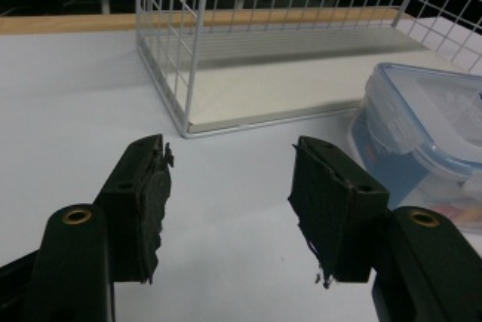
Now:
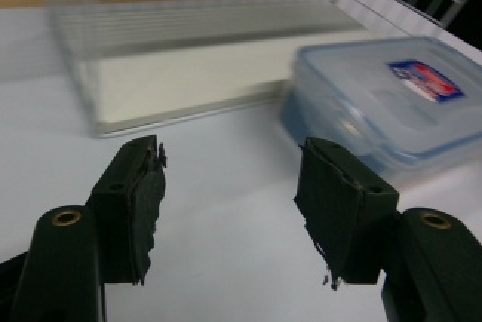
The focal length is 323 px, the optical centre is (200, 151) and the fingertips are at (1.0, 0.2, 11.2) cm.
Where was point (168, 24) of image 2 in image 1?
[240, 43]
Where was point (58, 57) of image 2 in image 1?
[146, 70]
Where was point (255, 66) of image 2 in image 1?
[323, 80]
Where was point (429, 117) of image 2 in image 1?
out of view
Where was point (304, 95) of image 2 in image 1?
[372, 104]
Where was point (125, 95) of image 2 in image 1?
[207, 102]
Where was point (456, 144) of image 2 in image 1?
out of view
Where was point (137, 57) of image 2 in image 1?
[217, 70]
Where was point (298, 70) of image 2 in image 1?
[364, 84]
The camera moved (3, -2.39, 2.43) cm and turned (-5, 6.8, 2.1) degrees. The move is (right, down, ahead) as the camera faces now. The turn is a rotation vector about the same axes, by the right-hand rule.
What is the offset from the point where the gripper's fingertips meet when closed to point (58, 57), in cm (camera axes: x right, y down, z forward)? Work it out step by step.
In image 1: (146, 70)
Lens distortion: small
Without the rotation = (146, 70) rotated by (5, -6.8, -2.1) degrees = (100, 39)
Shift in x = 100 - 58 = 42 px
Pixels from centre = 100 - 200 = -100 px
Depth = (focal length * move right - pixels from centre * move ahead) / shift = (323 * 3 - (-100) * 2.43) / 42 = (969 - (-243)) / 42 = 1212 / 42 = 28.9 cm
Right of the camera = (x - centre x) * depth / focal length = (58 - 200) * 28.9 / 323 = -12.7 cm
Down from the camera = (y - centre y) * depth / focal length = (57 - 151) * 28.9 / 323 = -8.4 cm
From the fingertips = (right, down, depth) - fingertips = (-12.7, -8.4, 28.9) - (1.0, 0.2, 11.2) = (-13.7, -8.6, 17.7) cm
Is that point where the fingertips would close? no
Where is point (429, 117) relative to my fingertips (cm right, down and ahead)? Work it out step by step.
In image 1: out of view, so can't triangulate
Depth by eye ~ 22.1 cm
Right of the camera = (x - centre x) * depth / focal length = (429 - 200) * 22.1 / 323 = 15.7 cm
Down from the camera = (y - centre y) * depth / focal length = (117 - 151) * 22.1 / 323 = -2.3 cm
From the fingertips = (right, down, depth) - fingertips = (15.7, -2.3, 22.1) - (1.0, 0.2, 11.2) = (14.7, -2.5, 10.9) cm
Is that point where the fingertips would close? no
